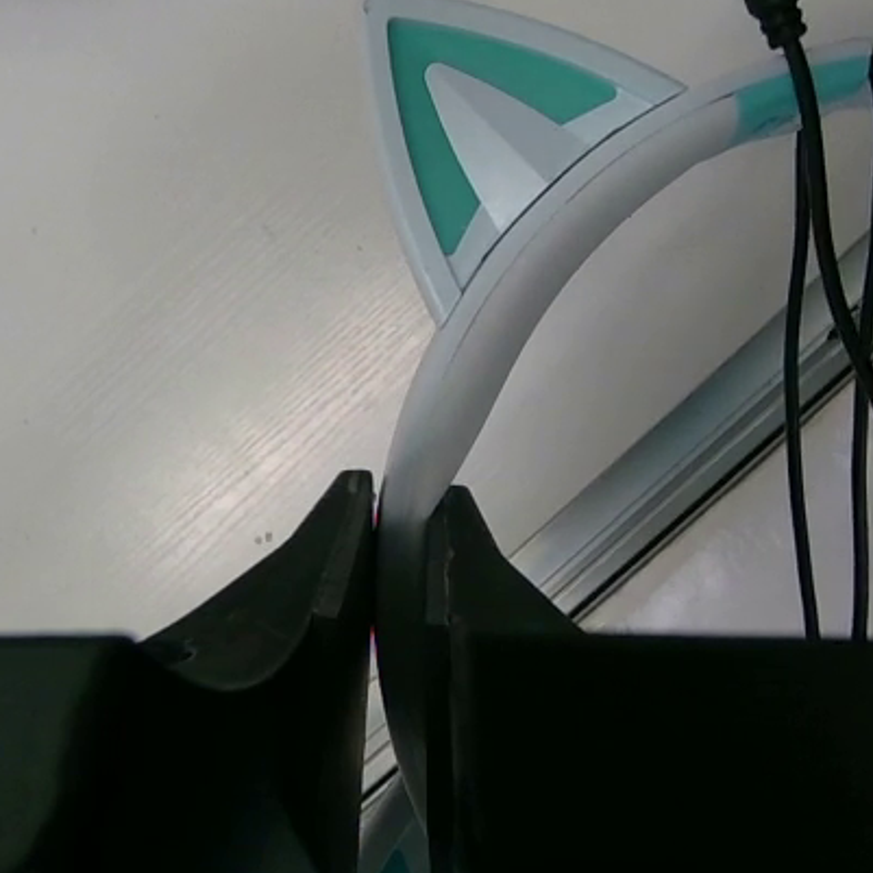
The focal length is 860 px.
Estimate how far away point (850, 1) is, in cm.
36.5
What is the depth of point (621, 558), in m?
0.388
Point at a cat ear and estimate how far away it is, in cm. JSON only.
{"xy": [490, 99], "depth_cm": 13.0}
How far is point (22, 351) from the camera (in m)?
0.399
